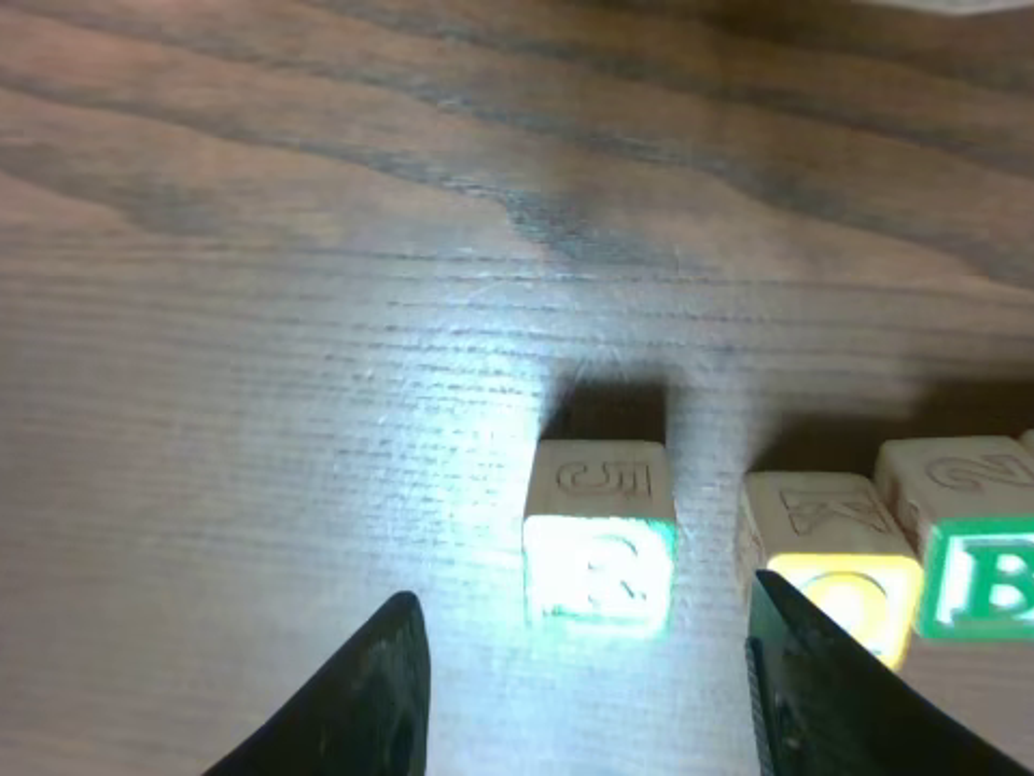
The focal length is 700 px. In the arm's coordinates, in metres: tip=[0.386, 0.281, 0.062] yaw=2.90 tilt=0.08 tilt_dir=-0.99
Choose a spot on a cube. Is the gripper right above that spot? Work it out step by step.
Cube: at (817, 527)
Spot straight below the gripper: (584, 448)
Offset right in the picture ≈ 0.047 m
Offset up in the picture ≈ -0.011 m
Picture right, in the arm's axes = (cos(yaw), sin(yaw)) = (cos(2.90), sin(2.90)) = (-0.971, 0.239)
Picture up, in the arm's axes = (-sin(yaw), cos(yaw)) = (-0.239, -0.971)
Move = offset right × picture right + offset up × picture up = 0.047 × (-0.971, 0.239) + (-0.011) × (-0.239, -0.971) = (-0.043, 0.022) m
Target = tip + move = (0.386, 0.281) + (-0.043, 0.022) = (0.343, 0.303) m
Distance to move = √((-0.043)² + 0.022²) = 0.048 m
Lined up (within 0.02 m)? 0.048 ≥ 0.02, so no
